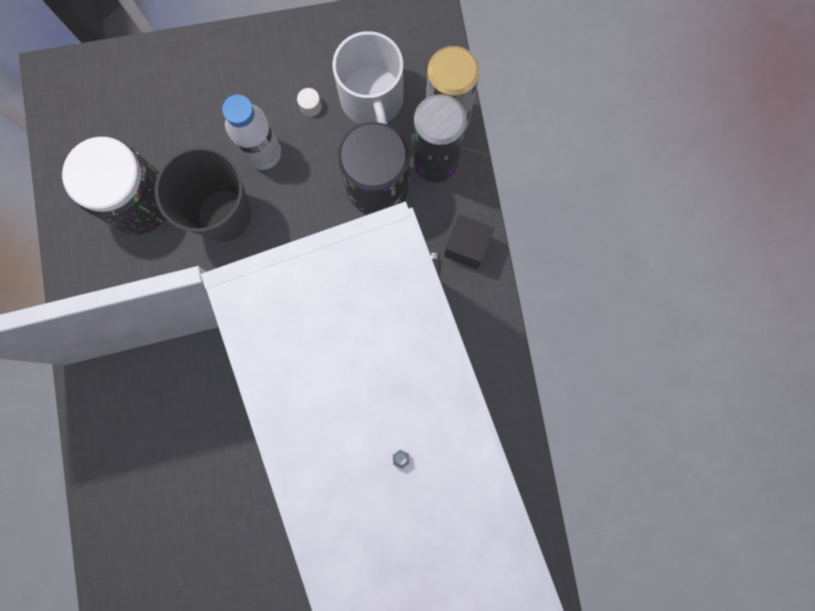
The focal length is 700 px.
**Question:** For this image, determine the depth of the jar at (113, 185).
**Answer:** 724 millimetres

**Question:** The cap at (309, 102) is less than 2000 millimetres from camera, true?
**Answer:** Yes

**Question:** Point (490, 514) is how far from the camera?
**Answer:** 552 millimetres

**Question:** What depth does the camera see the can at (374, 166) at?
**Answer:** 725 millimetres

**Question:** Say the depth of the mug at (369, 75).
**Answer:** 850 millimetres

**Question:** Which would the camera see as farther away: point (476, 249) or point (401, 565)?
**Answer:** Point (476, 249)

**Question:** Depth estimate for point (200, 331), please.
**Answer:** 809 millimetres

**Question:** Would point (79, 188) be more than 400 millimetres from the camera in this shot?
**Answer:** Yes

